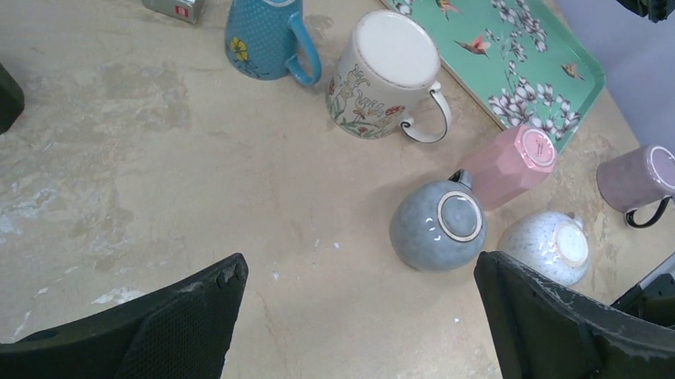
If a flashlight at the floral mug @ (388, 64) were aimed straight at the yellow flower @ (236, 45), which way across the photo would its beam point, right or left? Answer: left
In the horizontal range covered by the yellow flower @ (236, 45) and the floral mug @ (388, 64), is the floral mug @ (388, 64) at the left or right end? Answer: right
